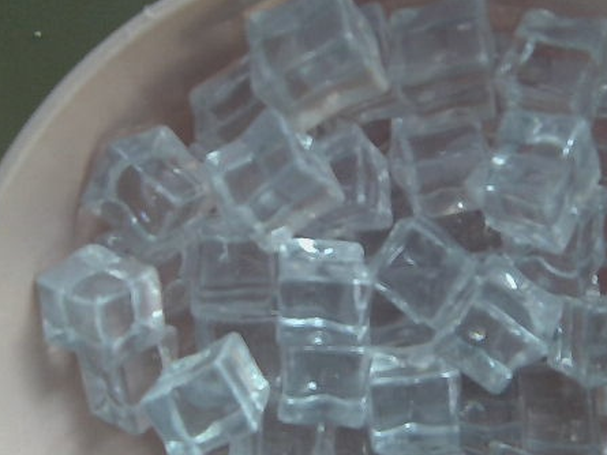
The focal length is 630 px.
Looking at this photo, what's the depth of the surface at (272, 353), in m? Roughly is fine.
~0.17 m
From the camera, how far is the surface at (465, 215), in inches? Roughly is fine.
~6 in
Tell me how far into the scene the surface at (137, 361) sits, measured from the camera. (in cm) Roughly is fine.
~17 cm
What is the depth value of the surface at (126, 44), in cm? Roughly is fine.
~13 cm
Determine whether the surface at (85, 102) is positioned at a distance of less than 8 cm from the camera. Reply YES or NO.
NO
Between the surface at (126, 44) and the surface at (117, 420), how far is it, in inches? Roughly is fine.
~4 in
